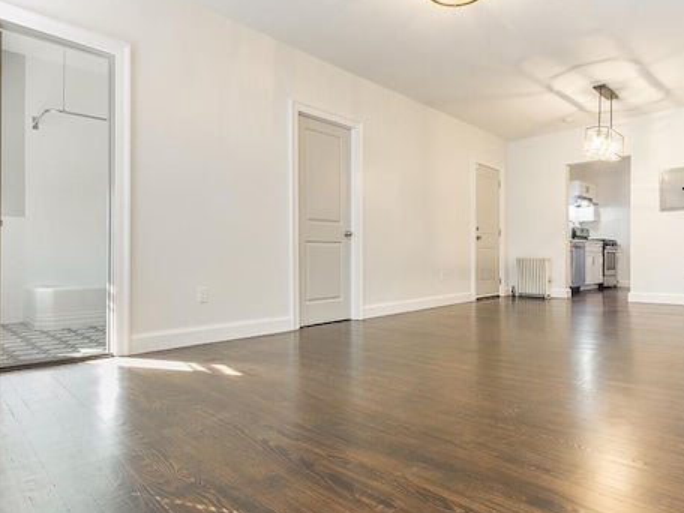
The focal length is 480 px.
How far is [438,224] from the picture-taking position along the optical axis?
6188mm

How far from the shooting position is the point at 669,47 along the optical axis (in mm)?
4011

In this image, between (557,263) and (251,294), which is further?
(557,263)

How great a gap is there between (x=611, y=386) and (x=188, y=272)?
2.90 meters

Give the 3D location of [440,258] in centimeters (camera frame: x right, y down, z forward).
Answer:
(132, 2, 622)

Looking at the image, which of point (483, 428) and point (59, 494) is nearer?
point (59, 494)

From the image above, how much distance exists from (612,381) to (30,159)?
5.89 m

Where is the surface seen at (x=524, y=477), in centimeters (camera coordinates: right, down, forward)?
(55, 66, 141)

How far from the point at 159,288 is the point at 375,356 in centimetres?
162

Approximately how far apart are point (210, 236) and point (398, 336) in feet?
5.57

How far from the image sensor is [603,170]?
9.58 meters

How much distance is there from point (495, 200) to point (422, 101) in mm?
2410

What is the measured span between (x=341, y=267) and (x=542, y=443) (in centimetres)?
342

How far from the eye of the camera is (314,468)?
1531mm

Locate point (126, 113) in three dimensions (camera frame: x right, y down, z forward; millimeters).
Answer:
(-1438, -972, 3317)

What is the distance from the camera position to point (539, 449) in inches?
63.3

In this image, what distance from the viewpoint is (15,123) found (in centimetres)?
511

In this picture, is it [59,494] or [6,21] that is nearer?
[59,494]

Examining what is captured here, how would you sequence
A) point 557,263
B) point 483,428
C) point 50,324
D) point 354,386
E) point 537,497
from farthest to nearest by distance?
point 557,263, point 50,324, point 354,386, point 483,428, point 537,497

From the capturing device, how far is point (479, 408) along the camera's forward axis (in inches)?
81.0

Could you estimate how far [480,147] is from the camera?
7.00 metres

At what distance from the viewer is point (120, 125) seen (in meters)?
3.31

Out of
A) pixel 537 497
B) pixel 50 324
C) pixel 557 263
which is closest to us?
pixel 537 497
